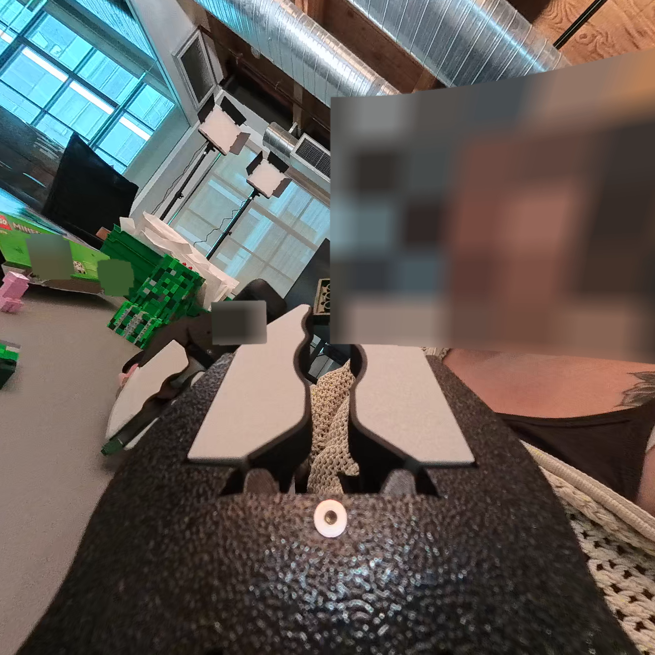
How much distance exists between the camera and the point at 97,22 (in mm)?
3624

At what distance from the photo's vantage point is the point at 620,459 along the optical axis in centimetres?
14.4

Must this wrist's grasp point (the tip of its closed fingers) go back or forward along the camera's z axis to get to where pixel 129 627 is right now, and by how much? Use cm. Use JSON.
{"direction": "back", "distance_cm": 10.6}

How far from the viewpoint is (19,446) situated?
0.173m

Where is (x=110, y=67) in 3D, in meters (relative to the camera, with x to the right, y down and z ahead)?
(-3.147, -3.759, 3.976)

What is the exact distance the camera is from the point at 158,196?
12.964ft

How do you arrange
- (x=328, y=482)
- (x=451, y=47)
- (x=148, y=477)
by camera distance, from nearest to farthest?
(x=148, y=477)
(x=328, y=482)
(x=451, y=47)

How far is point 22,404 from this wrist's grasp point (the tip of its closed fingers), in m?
0.242

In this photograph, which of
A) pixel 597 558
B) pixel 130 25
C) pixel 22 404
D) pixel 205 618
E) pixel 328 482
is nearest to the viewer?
pixel 205 618

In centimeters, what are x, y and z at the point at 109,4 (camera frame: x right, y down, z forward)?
(-243.9, -361.4, 307.3)

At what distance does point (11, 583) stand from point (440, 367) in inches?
7.83

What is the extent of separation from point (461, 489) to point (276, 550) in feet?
0.127

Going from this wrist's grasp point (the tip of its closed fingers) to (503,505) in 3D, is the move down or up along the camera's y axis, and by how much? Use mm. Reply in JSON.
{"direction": "down", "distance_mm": 45}

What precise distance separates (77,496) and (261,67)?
4579 mm

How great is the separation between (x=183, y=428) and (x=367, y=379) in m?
0.052

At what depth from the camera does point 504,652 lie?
3.7cm

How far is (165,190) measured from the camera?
3999mm

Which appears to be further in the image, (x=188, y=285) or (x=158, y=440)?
(x=188, y=285)

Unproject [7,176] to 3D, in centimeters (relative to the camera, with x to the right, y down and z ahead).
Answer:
(-299.5, -141.7, 257.3)

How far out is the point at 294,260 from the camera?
175.30 inches

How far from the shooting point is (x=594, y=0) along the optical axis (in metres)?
1.565

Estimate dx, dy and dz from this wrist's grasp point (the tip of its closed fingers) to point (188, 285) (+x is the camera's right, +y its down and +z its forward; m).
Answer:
(-0.230, -0.060, 0.308)

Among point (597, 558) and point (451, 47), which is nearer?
point (597, 558)

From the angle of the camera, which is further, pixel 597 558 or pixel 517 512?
pixel 597 558

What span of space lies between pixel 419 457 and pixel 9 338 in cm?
38.2

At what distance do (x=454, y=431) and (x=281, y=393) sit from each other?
0.154 feet

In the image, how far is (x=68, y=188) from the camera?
1.094 metres
